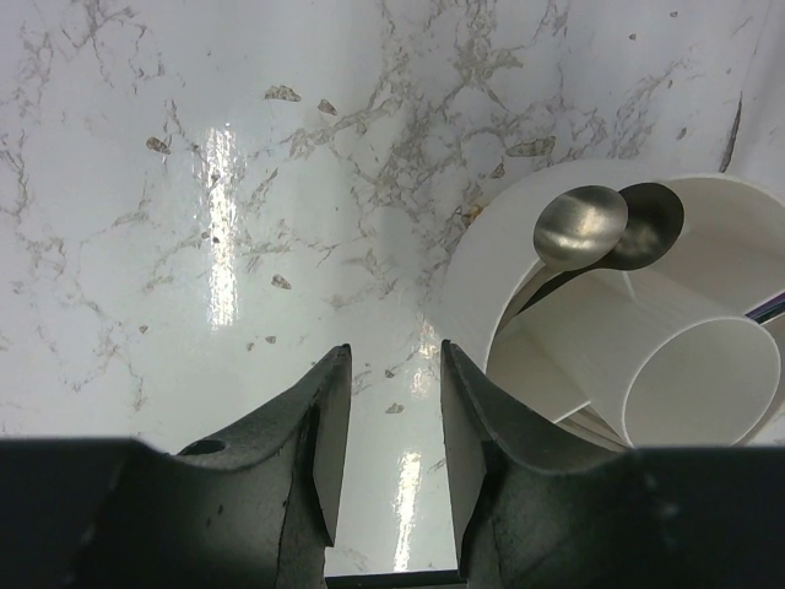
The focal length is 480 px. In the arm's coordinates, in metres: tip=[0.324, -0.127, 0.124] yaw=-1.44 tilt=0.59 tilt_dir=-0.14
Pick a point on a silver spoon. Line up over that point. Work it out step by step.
Silver spoon: pixel (582, 223)
Going straight down, the gripper lands at: (360, 265)
Offset right in the picture ≈ 0.062 m
Offset up in the picture ≈ 0.037 m
Picture right, in the arm's axes = (cos(yaw), sin(yaw)) = (cos(-1.44), sin(-1.44)) = (0.130, -0.991)
Picture up, in the arm's axes = (-sin(yaw), cos(yaw)) = (0.991, 0.130)
Move = offset right * picture right + offset up * picture up = 0.062 * (0.130, -0.991) + 0.037 * (0.991, 0.130) = (0.045, -0.057) m
New position = tip + move = (0.324, -0.127) + (0.045, -0.057) = (0.369, -0.184) m
Distance to move = sqrt(0.045^2 + (-0.057)^2) = 0.073 m
Lined up before the move (within 0.02 m)? 0.073 >= 0.02, so no
